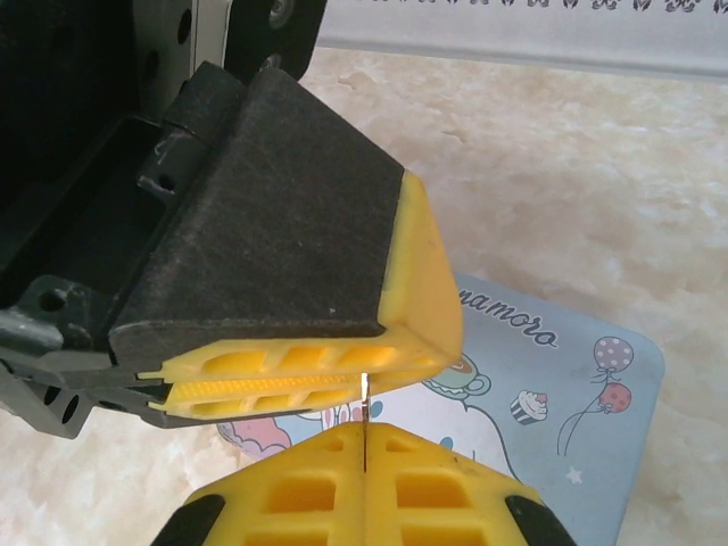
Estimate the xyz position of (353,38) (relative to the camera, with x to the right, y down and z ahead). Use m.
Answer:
(-0.014, -0.303, 0.562)

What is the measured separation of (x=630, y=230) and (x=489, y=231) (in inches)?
3.78

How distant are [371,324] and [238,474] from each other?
0.032m

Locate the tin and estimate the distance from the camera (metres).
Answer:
(569, 398), 0.186 metres

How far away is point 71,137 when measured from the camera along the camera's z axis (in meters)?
0.064

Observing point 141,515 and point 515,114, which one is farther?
point 515,114

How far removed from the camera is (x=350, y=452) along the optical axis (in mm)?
77

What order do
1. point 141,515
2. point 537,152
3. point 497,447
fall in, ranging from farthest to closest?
point 537,152
point 141,515
point 497,447

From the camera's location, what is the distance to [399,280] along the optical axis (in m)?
0.075

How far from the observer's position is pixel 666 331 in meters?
0.267

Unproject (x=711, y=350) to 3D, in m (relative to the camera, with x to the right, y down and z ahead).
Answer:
(0.200, 0.042, 0.255)

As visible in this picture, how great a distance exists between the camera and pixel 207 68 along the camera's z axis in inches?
3.28

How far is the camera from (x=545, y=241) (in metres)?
0.322

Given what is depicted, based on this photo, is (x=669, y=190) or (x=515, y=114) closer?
(x=669, y=190)

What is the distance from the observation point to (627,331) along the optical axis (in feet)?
0.645

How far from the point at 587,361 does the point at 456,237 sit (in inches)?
6.48

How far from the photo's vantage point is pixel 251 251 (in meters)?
0.064

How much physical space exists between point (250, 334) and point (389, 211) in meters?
0.034
